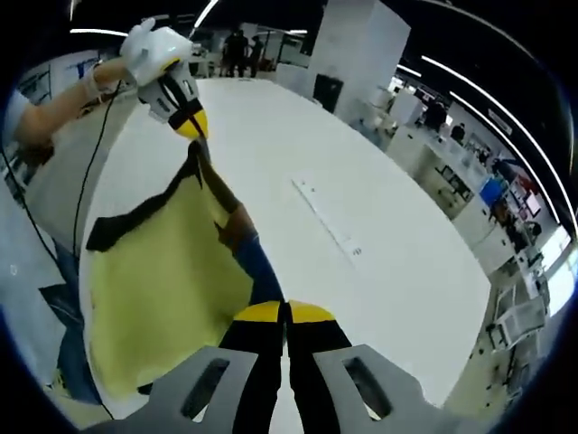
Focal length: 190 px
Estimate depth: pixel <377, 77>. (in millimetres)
Around 2070 mm
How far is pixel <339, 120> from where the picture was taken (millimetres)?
Around 1013 mm
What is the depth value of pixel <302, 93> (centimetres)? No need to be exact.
Around 184 cm
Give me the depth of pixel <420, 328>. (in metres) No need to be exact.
Around 0.29 m
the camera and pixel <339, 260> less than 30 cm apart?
No
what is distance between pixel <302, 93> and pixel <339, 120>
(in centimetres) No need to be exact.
Around 118 cm
